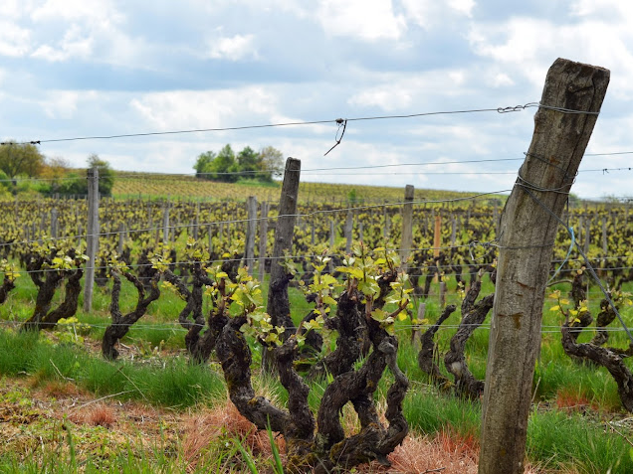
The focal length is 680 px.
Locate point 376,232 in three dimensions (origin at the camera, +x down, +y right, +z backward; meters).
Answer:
(-0.20, 2.49, -28.00)

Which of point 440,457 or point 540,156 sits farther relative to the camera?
point 440,457

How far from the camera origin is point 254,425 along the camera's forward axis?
4.44 metres

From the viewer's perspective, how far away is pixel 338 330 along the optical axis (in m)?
3.82

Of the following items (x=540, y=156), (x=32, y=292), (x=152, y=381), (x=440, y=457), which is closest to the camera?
(x=540, y=156)

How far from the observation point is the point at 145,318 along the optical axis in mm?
10236

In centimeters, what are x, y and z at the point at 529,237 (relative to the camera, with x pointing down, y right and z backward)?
(0, 102, -324)

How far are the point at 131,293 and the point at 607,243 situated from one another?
1685cm

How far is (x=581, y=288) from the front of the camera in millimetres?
7292

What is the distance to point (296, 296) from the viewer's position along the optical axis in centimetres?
1179

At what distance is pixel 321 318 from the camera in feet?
13.5

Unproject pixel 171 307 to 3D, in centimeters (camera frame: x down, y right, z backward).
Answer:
(111, -228, -1061)

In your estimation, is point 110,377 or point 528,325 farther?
point 110,377

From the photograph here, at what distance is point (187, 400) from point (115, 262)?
10.2 feet

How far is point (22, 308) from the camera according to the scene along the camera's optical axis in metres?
10.2

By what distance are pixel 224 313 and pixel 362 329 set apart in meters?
1.14

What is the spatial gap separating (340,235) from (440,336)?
25.5m

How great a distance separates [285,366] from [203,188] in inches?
2868

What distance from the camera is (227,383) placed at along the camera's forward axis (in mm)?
4154

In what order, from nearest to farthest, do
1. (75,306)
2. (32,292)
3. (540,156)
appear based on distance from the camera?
(540,156) → (75,306) → (32,292)

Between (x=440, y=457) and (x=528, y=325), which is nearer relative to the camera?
(x=528, y=325)

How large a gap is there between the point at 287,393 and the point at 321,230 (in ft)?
79.1

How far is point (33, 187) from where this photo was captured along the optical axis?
63.0 meters
